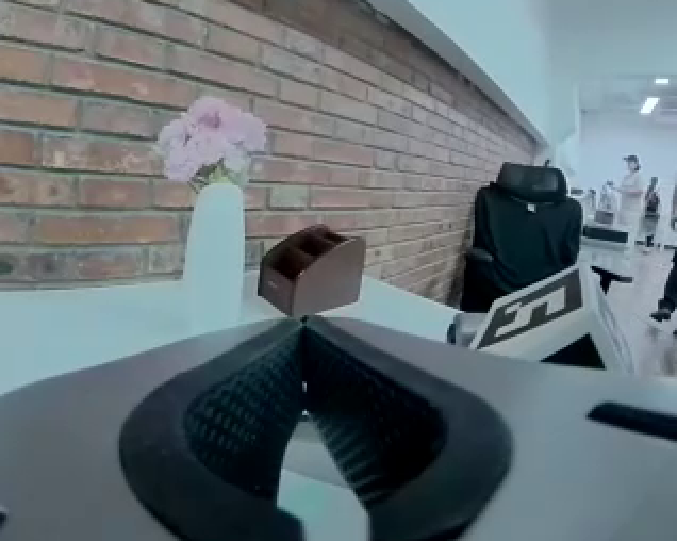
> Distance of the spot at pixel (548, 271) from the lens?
140.1 cm.
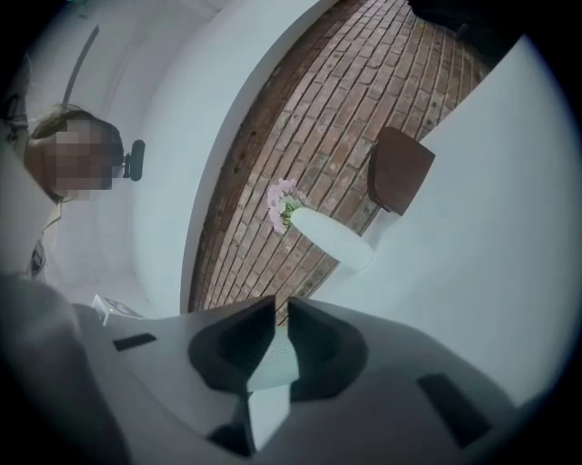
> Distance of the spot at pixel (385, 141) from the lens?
20.8 cm.
